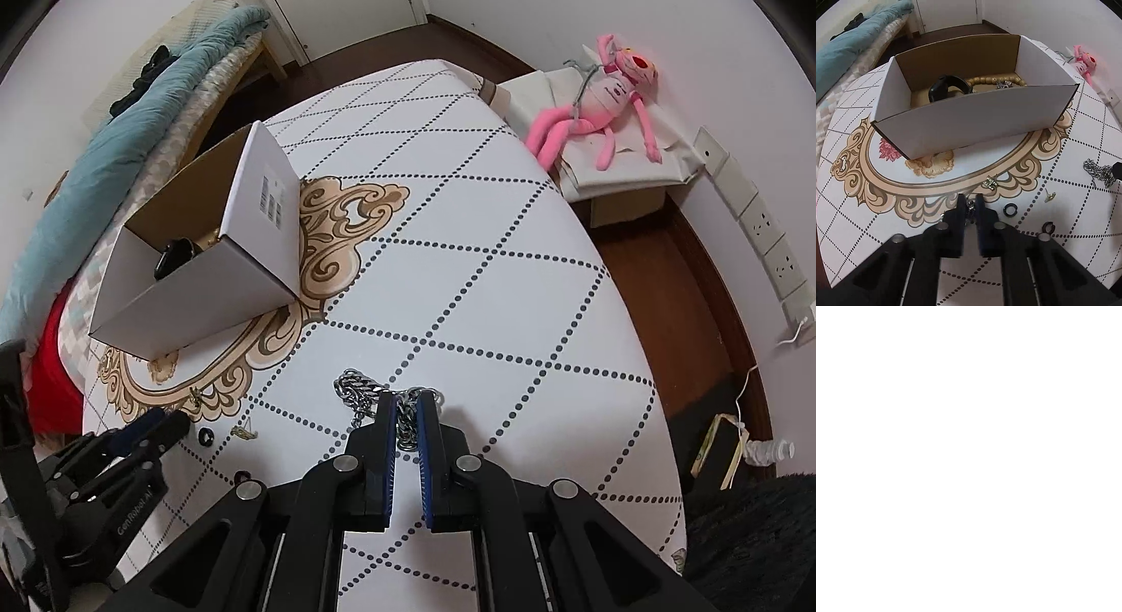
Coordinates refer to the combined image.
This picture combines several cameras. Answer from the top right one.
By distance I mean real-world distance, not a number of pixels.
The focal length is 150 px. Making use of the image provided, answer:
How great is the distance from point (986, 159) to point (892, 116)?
94 millimetres

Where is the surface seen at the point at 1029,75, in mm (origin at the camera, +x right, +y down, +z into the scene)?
(83, -107, 166)

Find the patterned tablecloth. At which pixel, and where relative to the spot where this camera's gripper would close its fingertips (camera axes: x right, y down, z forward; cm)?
[850, 200], offset (-15.2, 1.7, 0.2)

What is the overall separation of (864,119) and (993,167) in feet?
0.686

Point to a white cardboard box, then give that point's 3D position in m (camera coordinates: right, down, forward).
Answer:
[968,122], at (-0.001, -0.024, 0.115)

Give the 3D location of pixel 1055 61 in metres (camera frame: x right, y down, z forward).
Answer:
(0.089, -0.097, 0.108)

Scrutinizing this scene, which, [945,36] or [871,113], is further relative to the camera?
[945,36]

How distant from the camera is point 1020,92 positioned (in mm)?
94

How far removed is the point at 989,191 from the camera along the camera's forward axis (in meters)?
0.129

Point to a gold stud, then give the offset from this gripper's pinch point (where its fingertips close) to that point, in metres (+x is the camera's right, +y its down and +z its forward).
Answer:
[1049, 196], offset (0.079, 0.001, -0.008)

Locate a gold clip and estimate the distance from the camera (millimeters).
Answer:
[991,182], 132 millimeters

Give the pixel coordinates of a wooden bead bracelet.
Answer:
(987, 81)

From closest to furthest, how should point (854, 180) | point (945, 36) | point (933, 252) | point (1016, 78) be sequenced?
point (933, 252) < point (854, 180) < point (1016, 78) < point (945, 36)

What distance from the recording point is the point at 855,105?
20.8cm

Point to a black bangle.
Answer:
(948, 88)

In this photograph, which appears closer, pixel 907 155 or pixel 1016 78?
pixel 907 155

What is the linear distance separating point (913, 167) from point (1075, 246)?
193 millimetres

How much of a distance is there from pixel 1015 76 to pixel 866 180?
0.255 m

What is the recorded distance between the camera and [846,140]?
0.171 metres

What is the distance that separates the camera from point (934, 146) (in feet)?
0.440

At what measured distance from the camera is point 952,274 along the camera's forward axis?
0.315 ft

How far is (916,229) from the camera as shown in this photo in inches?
4.57

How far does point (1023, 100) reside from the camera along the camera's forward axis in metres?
0.103
